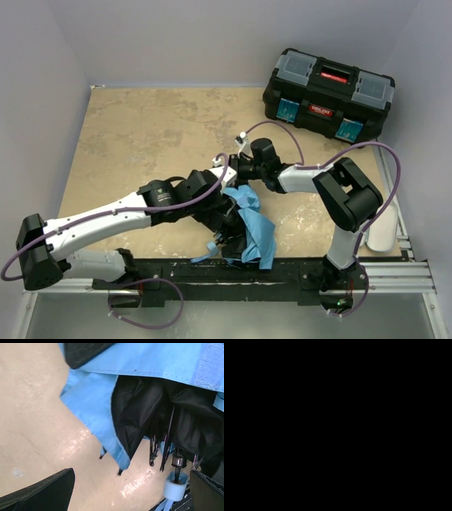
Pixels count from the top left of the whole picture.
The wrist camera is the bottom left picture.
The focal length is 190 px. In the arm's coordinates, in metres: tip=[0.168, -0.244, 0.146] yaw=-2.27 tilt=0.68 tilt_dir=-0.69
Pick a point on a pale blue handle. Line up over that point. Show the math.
Pale blue handle: at (175, 487)
Going straight down, the gripper lands at: (132, 467)
Offset right in the image: about 0.051 m
Offset up in the image: about -0.047 m
Image right, in the arm's axes = (cos(yaw), sin(yaw)) = (cos(-2.27), sin(-2.27)) = (-0.644, -0.765)
Image up, in the arm's axes = (-sin(yaw), cos(yaw)) = (0.765, -0.644)
Move = offset right * image right + offset up * image up = 0.051 * (-0.644, -0.765) + (-0.047) * (0.765, -0.644) = (-0.069, -0.009) m
Target = tip + move = (0.168, -0.244) + (-0.069, -0.009) = (0.099, -0.253) m
Length of the move = sqrt((-0.069)^2 + (-0.009)^2) = 0.070 m
Already lined up (within 0.02 m)? 0.070 >= 0.02, so no
